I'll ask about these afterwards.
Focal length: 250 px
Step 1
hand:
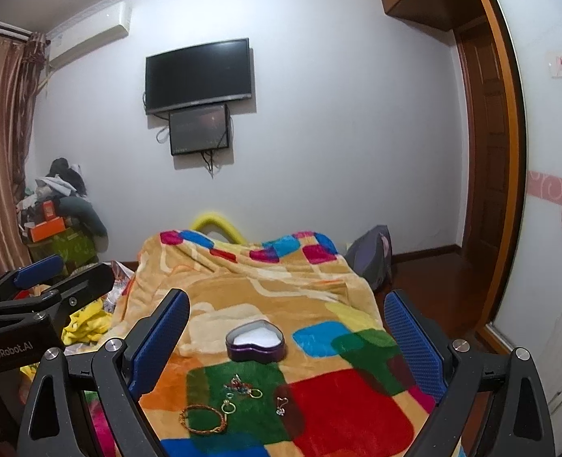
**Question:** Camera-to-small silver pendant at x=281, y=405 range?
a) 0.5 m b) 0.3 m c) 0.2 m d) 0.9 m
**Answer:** b

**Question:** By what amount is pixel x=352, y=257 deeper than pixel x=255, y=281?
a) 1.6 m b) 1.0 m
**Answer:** b

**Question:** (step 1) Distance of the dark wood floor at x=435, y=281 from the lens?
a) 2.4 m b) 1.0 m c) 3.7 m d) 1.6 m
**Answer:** d

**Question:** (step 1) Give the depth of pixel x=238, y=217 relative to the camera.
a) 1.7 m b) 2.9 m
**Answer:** a

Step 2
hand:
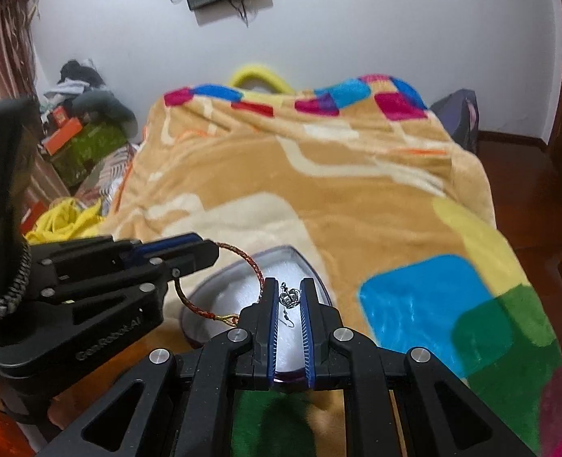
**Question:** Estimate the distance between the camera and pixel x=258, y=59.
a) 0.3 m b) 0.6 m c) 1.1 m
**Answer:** c

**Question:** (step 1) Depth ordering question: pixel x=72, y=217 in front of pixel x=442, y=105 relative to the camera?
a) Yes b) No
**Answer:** a

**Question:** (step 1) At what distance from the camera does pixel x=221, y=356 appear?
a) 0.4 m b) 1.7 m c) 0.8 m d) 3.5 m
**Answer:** a

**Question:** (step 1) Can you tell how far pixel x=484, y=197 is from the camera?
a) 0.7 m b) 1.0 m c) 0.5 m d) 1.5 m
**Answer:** d

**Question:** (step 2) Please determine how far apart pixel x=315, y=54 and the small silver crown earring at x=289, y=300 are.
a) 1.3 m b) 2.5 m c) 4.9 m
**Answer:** a

